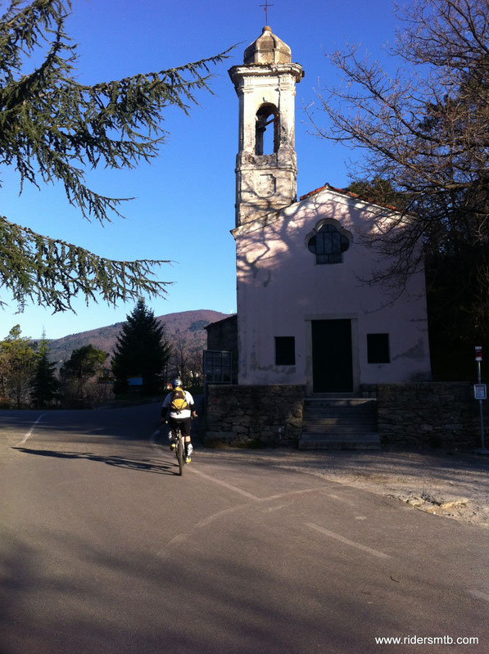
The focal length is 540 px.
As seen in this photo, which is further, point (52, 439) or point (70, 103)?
point (52, 439)

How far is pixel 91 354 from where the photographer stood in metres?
68.1

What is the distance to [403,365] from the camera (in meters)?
17.0

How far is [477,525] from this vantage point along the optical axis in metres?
6.60

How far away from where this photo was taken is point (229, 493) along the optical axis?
8416mm

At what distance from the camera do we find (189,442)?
10.4 meters

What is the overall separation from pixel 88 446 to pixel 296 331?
730cm

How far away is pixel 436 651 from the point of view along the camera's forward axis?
342 centimetres

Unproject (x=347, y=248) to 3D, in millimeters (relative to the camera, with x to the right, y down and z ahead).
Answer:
(3394, -2584, 17860)

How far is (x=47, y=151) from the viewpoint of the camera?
11.7 metres

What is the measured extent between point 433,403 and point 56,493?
896 centimetres

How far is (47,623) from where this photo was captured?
381 cm

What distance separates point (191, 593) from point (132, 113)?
10.3m

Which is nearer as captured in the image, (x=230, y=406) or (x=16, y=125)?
(x=16, y=125)

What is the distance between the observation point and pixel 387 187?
1445cm

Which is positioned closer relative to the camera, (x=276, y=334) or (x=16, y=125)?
(x=16, y=125)

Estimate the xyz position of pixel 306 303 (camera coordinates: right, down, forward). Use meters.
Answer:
(2.04, -0.78, 17.75)

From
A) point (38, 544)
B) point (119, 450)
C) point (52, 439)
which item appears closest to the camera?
point (38, 544)

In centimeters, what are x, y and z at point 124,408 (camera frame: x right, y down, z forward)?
(-706, 484, 3206)

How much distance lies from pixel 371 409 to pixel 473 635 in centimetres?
1186

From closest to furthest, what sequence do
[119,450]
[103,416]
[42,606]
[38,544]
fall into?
[42,606] → [38,544] → [119,450] → [103,416]

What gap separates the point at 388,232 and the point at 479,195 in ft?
8.82

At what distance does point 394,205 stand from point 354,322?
3856mm
